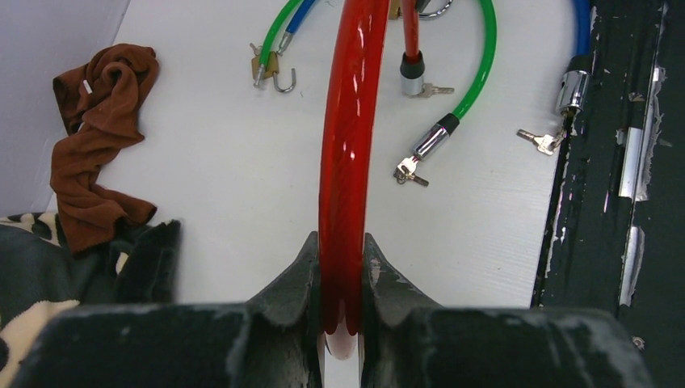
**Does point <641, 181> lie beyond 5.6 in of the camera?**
yes

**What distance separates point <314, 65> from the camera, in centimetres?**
Maybe 46.1 cm.

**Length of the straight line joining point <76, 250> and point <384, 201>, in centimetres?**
Roughly 40.4 cm.

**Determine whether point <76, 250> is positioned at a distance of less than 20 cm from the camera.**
no

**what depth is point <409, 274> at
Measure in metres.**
0.367 m or so.

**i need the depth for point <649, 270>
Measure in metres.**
0.303 m from the camera.

